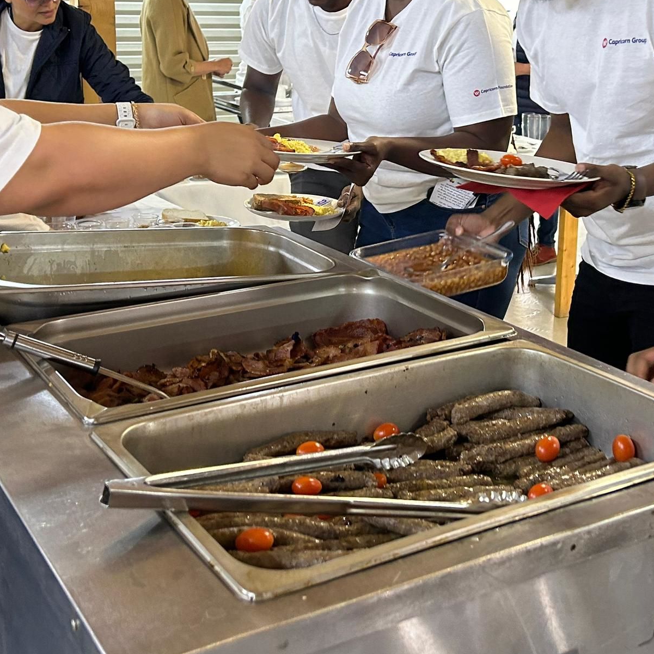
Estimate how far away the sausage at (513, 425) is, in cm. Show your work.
Edge pixels: (460, 436), (563, 409)
Real size ≈ 14.0 cm
Size in pixels = sqrt((563 - 460)^2 + (436 - 409)^2) = 106 px
Focal length ≈ 990 px
Depth = focal length * real size / size in pixels = 990 * 14.0 / 106 = 130.8 cm
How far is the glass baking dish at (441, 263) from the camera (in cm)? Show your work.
Edge pixels: (356, 249), (506, 277)
Real size ≈ 31.2 cm
Size in pixels = sqrt((506 - 356)^2 + (277 - 249)^2) = 153 px
Depth = focal length * real size / size in pixels = 990 * 31.2 / 153 = 201.9 cm
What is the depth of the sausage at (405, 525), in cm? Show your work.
Edge pixels: (362, 520), (439, 524)
Real size ≈ 7.9 cm
Size in pixels = sqrt((439 - 362)^2 + (524 - 520)^2) = 77 px
Depth = focal length * real size / size in pixels = 990 * 7.9 / 77 = 101.6 cm
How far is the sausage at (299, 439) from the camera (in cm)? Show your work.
Edge pixels: (247, 450), (358, 434)
Real size ≈ 14.1 cm
Size in pixels = sqrt((358 - 247)^2 + (450 - 434)^2) = 112 px
Depth = focal length * real size / size in pixels = 990 * 14.1 / 112 = 124.6 cm
